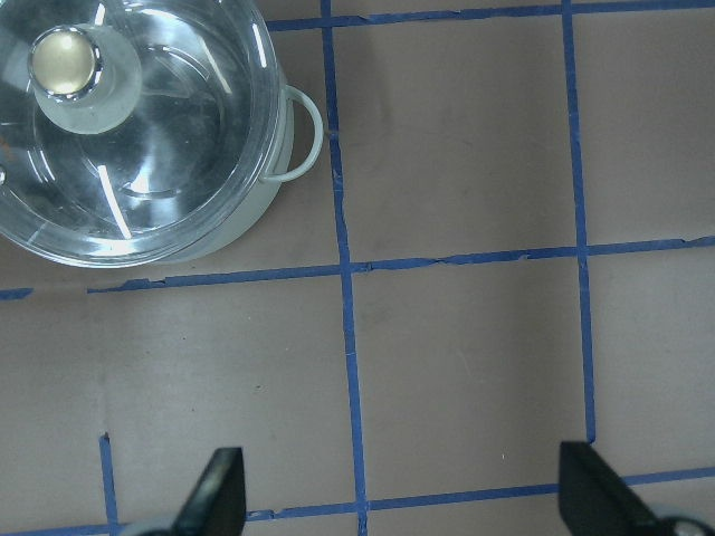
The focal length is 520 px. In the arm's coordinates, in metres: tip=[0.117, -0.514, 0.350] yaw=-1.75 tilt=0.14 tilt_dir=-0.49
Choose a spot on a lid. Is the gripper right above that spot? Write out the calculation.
Lid: at (142, 136)
Where the gripper would land: (358, 336)
Error right in the picture: about -0.183 m
Error up in the picture: about 0.182 m
Picture right, in the arm's axes = (cos(yaw), sin(yaw)) = (cos(-1.75), sin(-1.75)) = (-0.178, -0.984)
Picture up, in the arm's axes = (-sin(yaw), cos(yaw)) = (0.984, -0.178)
Move = error right * picture right + error up * picture up = -0.183 * (-0.178, -0.984) + 0.182 * (0.984, -0.178) = (0.212, 0.148) m
New position = tip + move = (0.117, -0.514) + (0.212, 0.148) = (0.329, -0.366) m
Length of the move = sqrt(0.212^2 + 0.148^2) = 0.259 m
Lined up (within 0.02 m)? 0.259 >= 0.02, so no
